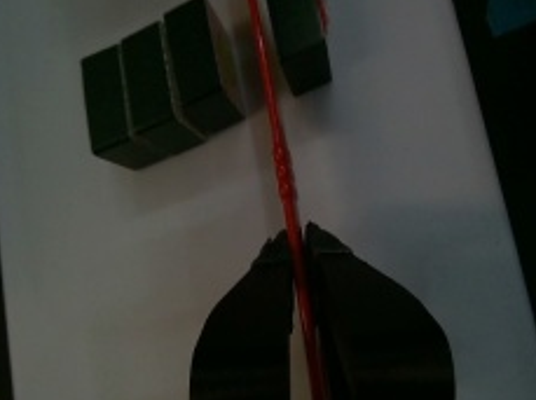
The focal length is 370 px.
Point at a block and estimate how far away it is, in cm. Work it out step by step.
Pixel: (296, 22)
Edges: (271, 24), (319, 14)
Apparent span = sqrt((319 - 271)**2 + (24 - 14)**2) = 49 px
True span ~ 2.0 cm
Distance from the camera = focal length * true span / apparent span = 370 * 2.0 / 49 = 15.1 cm
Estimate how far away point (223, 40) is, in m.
0.178
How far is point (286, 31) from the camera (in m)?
0.151
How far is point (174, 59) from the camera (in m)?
0.161
